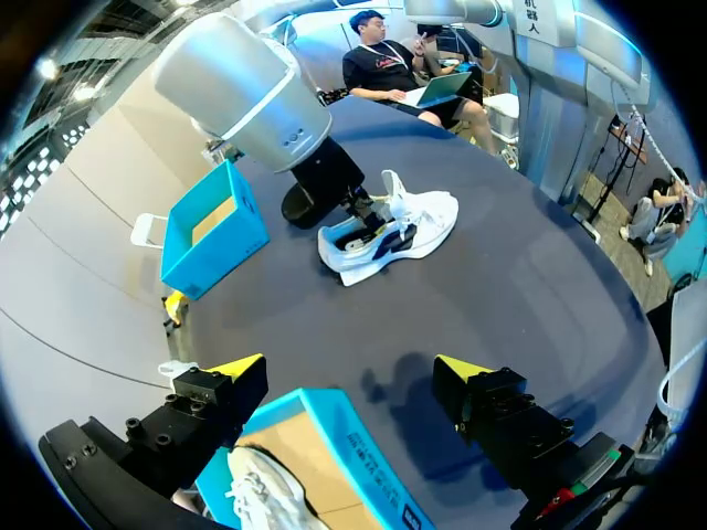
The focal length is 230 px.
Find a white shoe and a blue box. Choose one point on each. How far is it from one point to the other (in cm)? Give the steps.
White shoe: pixel (423, 220), depth ≈ 41.0 cm
Blue box: pixel (192, 267), depth ≈ 50.2 cm
Gap in the image plane ≈ 54.7 cm
Depth gap = 50.2 - 41.0 = 9.2 cm
Total distance = sqrt(gap in the image plane^2 + depth gap^2) = sqrt(54.7^2 + 9.2^2) = 55.5 cm
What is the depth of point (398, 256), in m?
0.44
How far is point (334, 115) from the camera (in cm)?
87.2
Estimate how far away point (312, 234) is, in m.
0.55
